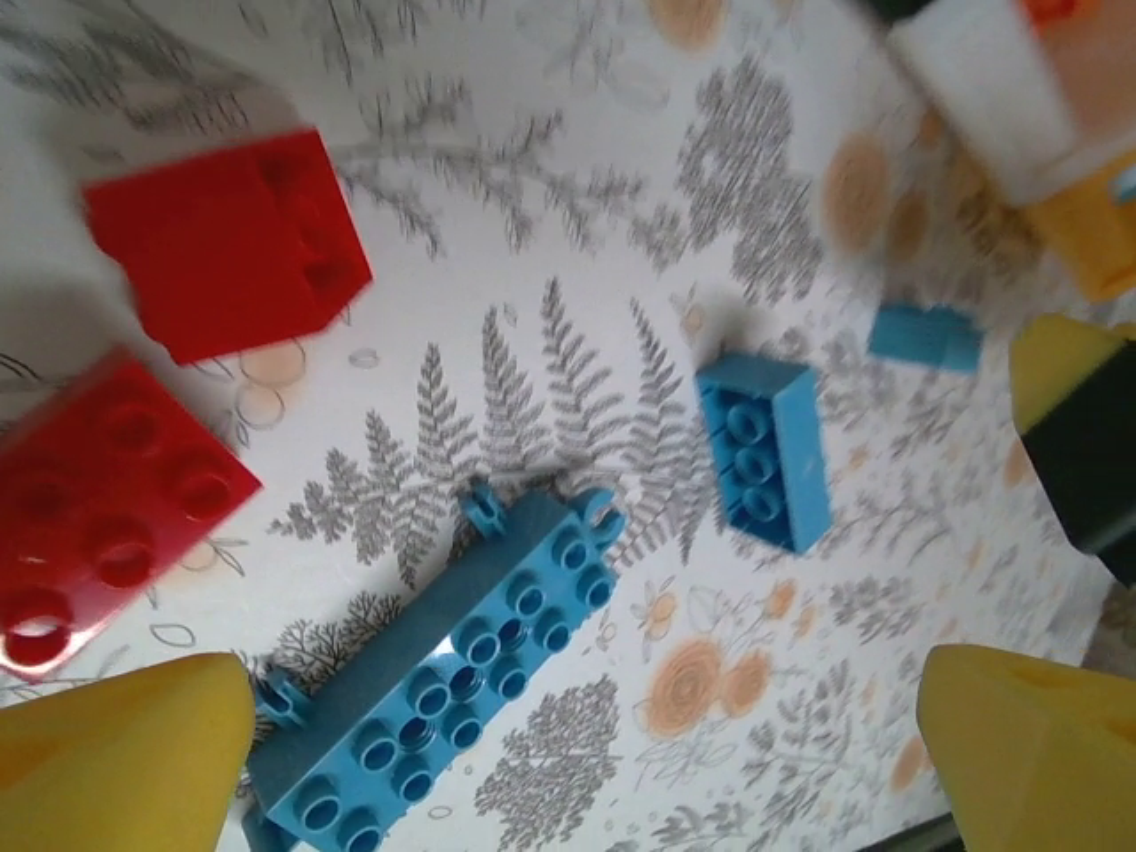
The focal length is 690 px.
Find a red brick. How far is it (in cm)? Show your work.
Position in the image: (98, 506)
Edges: (14, 436), (144, 588)
Size in the image = sqrt((144 - 14)^2 + (588 - 436)^2) = 200 px
Physical size: about 3.1 cm
Distance from the camera = focal length * physical size / size in the image = 690 * 3.1 / 200 = 10.7 cm
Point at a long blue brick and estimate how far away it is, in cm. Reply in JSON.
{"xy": [444, 684], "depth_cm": 16.1}
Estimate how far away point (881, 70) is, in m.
0.244
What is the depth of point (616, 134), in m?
0.181
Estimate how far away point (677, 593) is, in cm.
24.3
